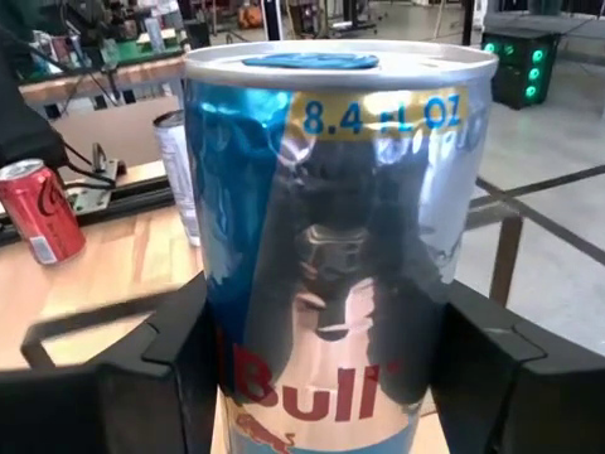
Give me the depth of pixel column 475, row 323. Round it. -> 0.08 metres.
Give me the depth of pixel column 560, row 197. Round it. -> 2.05 metres.
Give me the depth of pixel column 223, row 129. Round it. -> 0.06 metres.
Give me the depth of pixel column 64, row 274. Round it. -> 0.47 metres.
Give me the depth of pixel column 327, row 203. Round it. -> 0.06 metres.
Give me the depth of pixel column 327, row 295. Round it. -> 0.07 metres.
